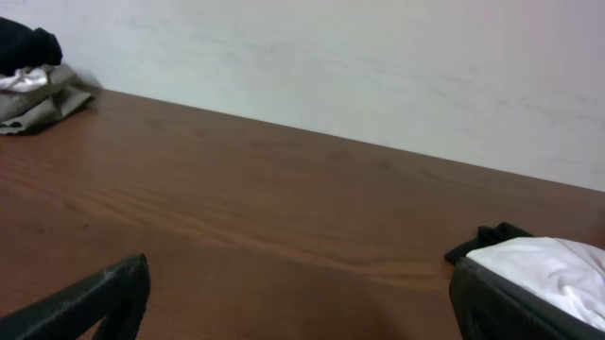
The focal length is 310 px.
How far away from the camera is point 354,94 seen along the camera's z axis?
0.570 m

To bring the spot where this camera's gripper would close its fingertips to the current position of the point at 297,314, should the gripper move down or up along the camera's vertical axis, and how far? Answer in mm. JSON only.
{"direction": "down", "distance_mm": 93}

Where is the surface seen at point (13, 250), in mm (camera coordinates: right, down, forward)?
(-263, 76, 279)

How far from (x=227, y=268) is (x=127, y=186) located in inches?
7.23

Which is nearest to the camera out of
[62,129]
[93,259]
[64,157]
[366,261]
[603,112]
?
[93,259]

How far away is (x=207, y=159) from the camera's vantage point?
46.7cm

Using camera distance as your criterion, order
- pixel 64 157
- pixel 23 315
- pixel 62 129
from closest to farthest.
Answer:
pixel 23 315, pixel 64 157, pixel 62 129

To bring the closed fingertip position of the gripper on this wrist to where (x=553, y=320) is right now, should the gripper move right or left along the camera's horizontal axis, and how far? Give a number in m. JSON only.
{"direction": "right", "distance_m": 0.054}

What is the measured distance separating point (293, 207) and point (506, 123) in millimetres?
432

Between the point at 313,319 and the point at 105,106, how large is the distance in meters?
0.546

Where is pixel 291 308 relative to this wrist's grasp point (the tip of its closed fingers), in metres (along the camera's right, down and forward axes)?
(-0.007, 0.090, 0.178)

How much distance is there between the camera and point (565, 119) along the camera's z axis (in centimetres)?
53.1

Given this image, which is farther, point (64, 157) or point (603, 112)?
point (603, 112)

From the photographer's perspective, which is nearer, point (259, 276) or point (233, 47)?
point (259, 276)

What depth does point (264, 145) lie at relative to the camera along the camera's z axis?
0.531 m

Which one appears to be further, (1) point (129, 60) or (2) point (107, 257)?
(1) point (129, 60)

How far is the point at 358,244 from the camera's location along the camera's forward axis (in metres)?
0.357

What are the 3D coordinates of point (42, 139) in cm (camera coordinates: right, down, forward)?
(-37.5, -4.3, 44.3)

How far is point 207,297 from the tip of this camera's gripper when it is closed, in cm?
20.8

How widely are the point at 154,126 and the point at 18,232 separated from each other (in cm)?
27.3

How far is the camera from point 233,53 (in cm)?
56.9

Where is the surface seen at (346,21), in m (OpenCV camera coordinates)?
(0.079, -0.248, 0.515)

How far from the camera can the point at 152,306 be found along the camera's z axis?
25.5cm

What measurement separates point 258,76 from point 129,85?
0.280 metres

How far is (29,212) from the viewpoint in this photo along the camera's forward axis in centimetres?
32.1

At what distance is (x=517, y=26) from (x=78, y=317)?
0.625m

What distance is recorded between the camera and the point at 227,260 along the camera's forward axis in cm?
30.8
